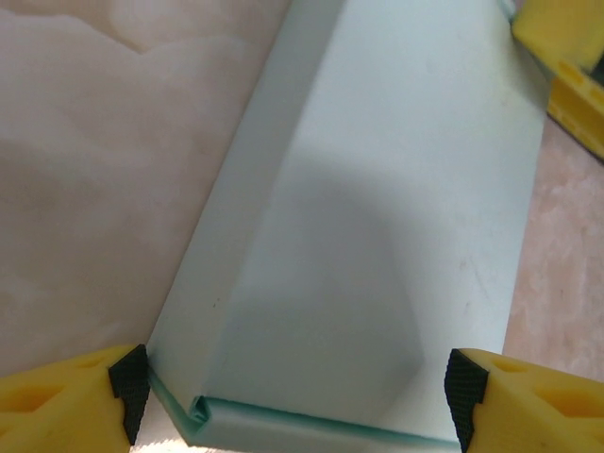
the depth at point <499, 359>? 8.2 cm
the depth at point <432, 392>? 9.6 cm
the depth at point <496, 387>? 7.3 cm
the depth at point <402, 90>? 9.5 cm
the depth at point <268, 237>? 7.4 cm
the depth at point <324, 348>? 8.0 cm
